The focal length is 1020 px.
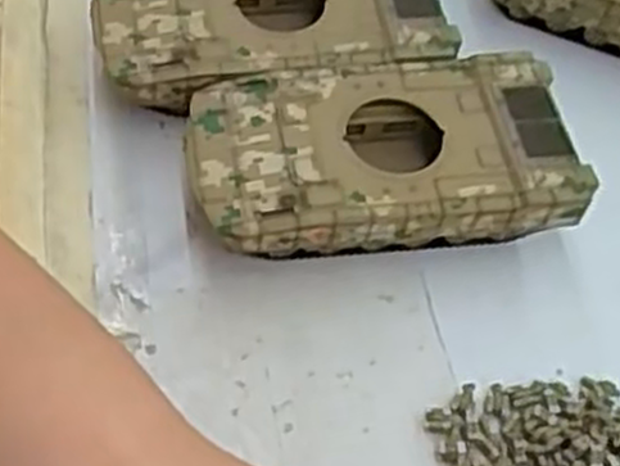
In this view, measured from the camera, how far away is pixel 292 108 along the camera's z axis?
0.874ft

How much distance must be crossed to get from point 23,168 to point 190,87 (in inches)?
1.99

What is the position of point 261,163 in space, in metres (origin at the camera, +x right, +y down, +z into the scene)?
(-0.012, -0.018, 0.259)

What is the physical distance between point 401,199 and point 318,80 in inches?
1.67

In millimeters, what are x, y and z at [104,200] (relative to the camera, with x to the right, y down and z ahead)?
(-56, -9, 273)

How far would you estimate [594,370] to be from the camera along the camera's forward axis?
26.3 centimetres

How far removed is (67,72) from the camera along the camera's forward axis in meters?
0.291

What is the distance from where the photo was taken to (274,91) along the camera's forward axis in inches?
10.69

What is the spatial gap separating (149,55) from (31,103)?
38 mm

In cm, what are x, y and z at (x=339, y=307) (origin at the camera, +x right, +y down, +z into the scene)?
(0.7, 1.9, 26.5)

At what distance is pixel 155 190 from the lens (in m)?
0.276

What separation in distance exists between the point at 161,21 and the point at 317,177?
6.7 cm

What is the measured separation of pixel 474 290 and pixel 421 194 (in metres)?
0.032

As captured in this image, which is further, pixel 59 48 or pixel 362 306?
pixel 59 48

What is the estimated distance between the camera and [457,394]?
25.5 centimetres

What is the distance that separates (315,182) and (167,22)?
0.066 metres

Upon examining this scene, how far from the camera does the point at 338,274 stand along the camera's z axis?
0.271 metres

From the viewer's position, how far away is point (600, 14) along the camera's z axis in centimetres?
31.2

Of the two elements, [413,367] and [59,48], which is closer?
[413,367]

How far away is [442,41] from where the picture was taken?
286 mm
